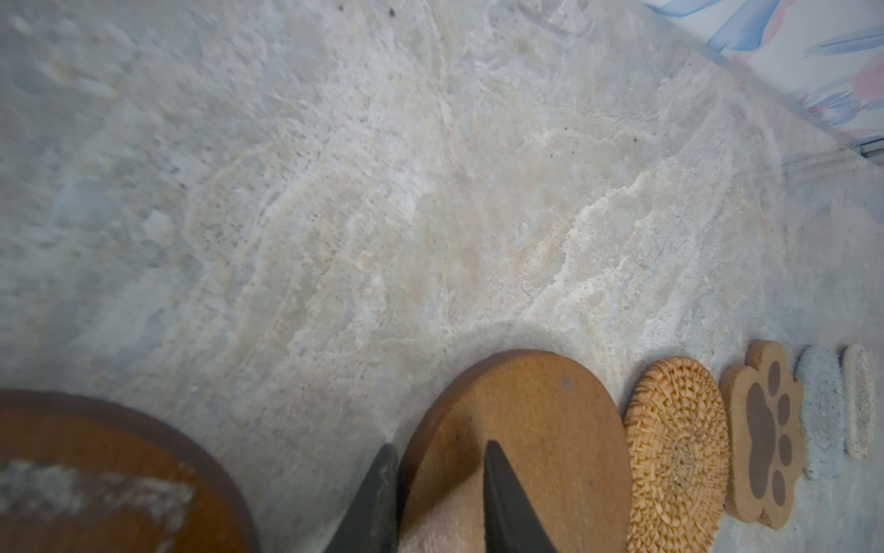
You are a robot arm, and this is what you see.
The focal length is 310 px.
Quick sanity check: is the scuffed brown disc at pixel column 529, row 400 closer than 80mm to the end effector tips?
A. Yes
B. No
A
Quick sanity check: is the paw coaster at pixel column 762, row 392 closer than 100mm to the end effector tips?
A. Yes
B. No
B
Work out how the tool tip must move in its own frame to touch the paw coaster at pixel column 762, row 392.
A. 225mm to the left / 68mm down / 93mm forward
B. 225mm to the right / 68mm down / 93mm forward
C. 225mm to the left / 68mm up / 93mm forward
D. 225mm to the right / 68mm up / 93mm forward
B
